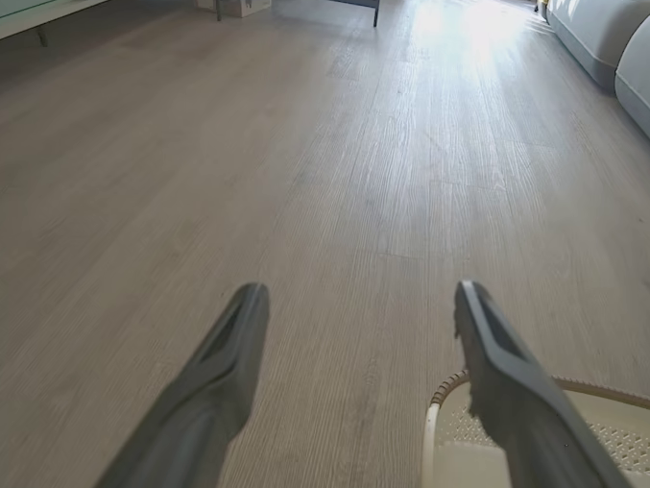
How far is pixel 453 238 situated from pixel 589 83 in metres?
1.38

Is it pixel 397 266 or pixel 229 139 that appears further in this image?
pixel 229 139

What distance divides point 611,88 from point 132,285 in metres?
1.80

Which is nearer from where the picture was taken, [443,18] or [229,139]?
[229,139]

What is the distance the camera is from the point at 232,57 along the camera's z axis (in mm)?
1749

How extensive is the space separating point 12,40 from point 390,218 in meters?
1.62

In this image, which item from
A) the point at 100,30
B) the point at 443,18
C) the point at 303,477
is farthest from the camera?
the point at 443,18

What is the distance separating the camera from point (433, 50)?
2018mm

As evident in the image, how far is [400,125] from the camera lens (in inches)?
53.07

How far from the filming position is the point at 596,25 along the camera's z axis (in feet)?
5.70

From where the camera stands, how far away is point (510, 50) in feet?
6.93

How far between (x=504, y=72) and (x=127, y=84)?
1.39m

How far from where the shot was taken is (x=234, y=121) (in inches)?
51.20

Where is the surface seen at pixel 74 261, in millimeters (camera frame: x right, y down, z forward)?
(-419, 30, 827)

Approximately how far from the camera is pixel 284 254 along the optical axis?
85.9 centimetres

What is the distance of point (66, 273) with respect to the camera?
2.648 feet

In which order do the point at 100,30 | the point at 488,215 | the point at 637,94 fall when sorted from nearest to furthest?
the point at 488,215 → the point at 637,94 → the point at 100,30

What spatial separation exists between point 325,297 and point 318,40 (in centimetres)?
155.7

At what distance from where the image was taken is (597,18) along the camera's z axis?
1.73 metres

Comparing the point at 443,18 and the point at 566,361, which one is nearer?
the point at 566,361

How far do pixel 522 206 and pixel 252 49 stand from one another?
50.48 inches

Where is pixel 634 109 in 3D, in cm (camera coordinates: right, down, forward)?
(99.0, -43.5, 139.6)

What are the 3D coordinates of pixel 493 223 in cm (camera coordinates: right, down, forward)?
(35.7, -4.4, 97.0)
